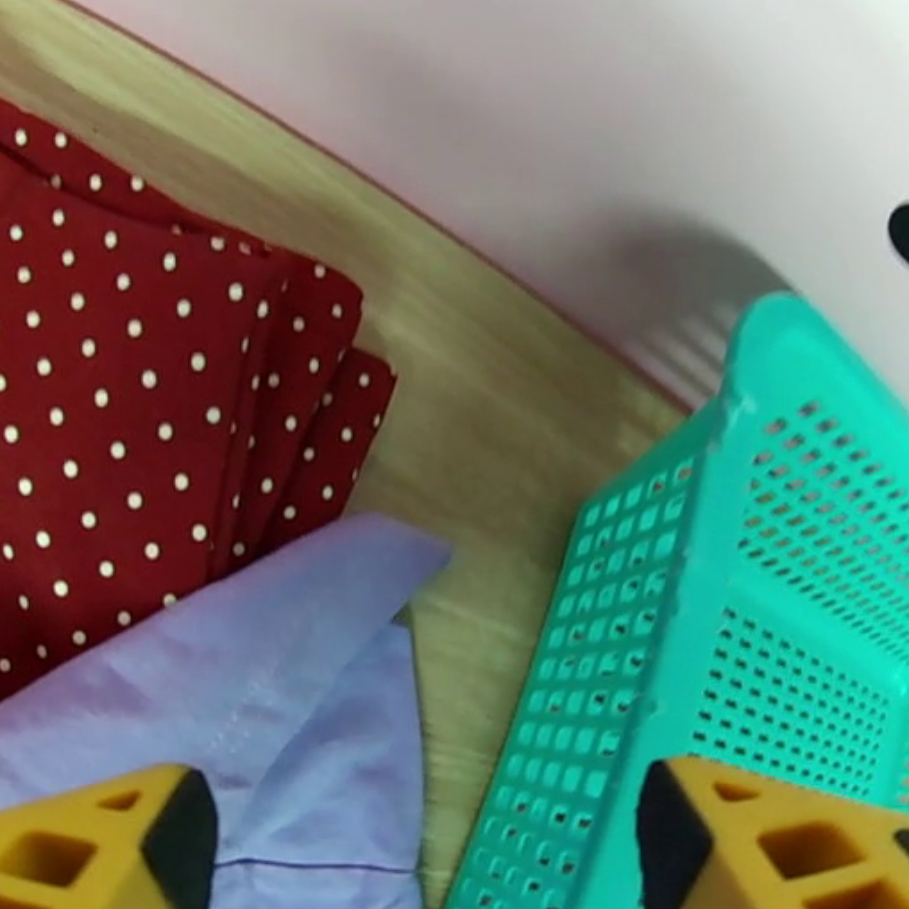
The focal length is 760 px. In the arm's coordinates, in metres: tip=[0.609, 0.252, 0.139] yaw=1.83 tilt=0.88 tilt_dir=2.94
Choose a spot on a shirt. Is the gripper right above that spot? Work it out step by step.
Shirt: at (269, 709)
Where the gripper would land: (239, 730)
Error right in the picture ≈ 0.008 m
Error up in the picture ≈ 0.005 m
Picture right, in the arm's axes = (cos(yaw), sin(yaw)) = (cos(1.83), sin(1.83)) = (-0.256, 0.967)
Picture up, in the arm's axes = (-sin(yaw), cos(yaw)) = (-0.967, -0.256)
Move = error right × picture right + error up × picture up = 0.008 × (-0.256, 0.967) + 0.005 × (-0.967, -0.256) = (-0.007, 0.006) m
Goal = tip + move = (0.609, 0.252) + (-0.007, 0.006) = (0.602, 0.258) m
Length of the move = √((-0.007)² + 0.006²) = 0.009 m
Lined up (within 0.02 m)? 0.009 < 0.02, so yes
